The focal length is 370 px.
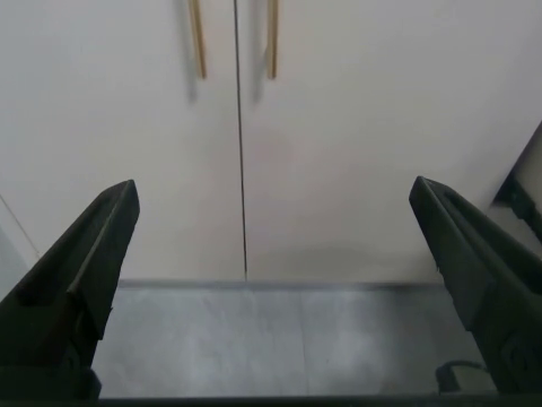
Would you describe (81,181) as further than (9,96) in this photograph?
Yes

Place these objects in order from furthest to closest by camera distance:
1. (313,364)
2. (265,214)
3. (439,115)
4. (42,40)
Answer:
1. (313,364)
2. (265,214)
3. (439,115)
4. (42,40)

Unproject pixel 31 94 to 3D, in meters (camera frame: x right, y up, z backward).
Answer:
(-0.306, 0.139, -0.456)

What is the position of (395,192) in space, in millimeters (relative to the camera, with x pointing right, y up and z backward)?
(201, 18, -612)

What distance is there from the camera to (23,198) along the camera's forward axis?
1.888ft

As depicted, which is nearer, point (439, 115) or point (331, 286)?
point (439, 115)

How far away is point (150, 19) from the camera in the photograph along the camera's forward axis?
0.41 meters

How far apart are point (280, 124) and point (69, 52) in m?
0.27

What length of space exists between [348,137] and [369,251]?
0.888 ft

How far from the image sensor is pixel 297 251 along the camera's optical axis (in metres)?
0.71

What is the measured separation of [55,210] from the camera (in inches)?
23.55

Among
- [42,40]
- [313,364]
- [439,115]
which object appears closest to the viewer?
[42,40]

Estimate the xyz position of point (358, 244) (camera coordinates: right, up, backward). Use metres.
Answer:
(0.162, -0.076, -0.700)

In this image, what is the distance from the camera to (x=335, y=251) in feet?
2.34

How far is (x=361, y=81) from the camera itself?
0.47 meters

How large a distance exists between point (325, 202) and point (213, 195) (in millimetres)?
184

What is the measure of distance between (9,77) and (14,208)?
24.5 centimetres

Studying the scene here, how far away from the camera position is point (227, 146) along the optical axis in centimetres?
53.2

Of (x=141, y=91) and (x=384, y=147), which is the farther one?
(x=384, y=147)

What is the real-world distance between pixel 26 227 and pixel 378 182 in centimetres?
60.0

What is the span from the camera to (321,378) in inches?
30.35

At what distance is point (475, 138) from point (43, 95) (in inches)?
23.22

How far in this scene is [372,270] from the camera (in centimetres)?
75.8
